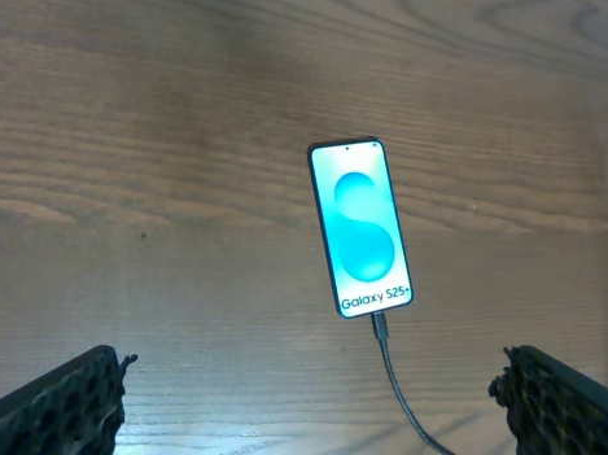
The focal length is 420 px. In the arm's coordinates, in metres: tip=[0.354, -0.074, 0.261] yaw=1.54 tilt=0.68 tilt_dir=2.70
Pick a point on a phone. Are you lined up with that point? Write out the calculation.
Phone: pixel (349, 162)
Going straight down, the gripper lands at: (208, 309)
Offset right in the image ≈ 0.120 m
Offset up in the image ≈ 0.135 m
Image right, in the arm's axes = (cos(yaw), sin(yaw)) = (cos(1.54), sin(1.54)) = (0.031, 1.000)
Image up, in the arm's axes = (-sin(yaw), cos(yaw)) = (-1.000, 0.031)
Move = offset right * image right + offset up * image up = 0.120 * (0.031, 1.000) + 0.135 * (-1.000, 0.031) = (-0.131, 0.124) m
New position = tip + move = (0.354, -0.074) + (-0.131, 0.124) = (0.223, 0.050) m
Distance to move = sqrt((-0.131)^2 + 0.124^2) = 0.180 m
Lined up (within 0.02 m)? 0.180 >= 0.02, so no
